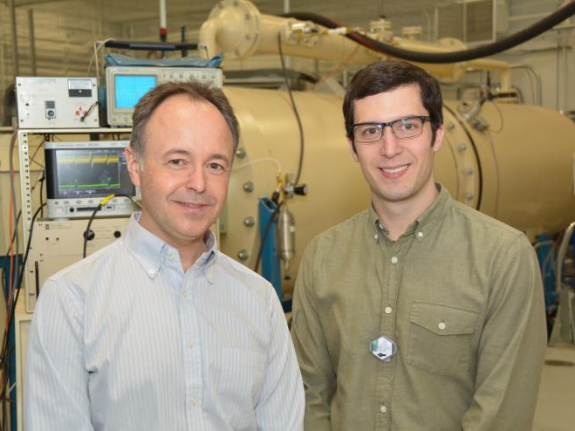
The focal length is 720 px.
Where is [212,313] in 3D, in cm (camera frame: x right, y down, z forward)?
(-15, 20, 145)

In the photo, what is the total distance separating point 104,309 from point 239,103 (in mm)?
2363

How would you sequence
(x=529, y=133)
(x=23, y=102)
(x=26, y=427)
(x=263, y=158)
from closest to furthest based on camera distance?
1. (x=26, y=427)
2. (x=23, y=102)
3. (x=263, y=158)
4. (x=529, y=133)

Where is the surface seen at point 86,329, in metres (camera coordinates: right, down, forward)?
(-0.36, 0.21, 1.31)

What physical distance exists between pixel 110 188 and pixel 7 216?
2.08 ft

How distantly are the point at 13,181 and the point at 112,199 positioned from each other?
0.40m

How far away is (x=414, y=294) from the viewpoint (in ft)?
5.85

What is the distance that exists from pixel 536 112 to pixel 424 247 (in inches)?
184

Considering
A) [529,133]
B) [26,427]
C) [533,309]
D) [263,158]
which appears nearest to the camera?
[26,427]

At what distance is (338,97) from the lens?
171 inches

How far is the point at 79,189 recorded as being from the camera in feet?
9.21

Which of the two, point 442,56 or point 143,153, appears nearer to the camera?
point 143,153

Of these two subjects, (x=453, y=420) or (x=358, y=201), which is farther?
(x=358, y=201)

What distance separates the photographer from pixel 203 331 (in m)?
1.41

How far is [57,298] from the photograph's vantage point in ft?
4.27

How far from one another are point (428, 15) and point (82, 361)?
717 cm

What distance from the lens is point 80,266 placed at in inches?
53.7

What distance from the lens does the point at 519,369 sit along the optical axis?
169cm

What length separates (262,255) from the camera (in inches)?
131

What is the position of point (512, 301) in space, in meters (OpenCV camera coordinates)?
(0.53, 0.20, 1.69)

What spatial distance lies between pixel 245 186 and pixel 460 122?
2.18m

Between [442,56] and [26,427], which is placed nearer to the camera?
[26,427]

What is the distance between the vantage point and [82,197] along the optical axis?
9.20ft
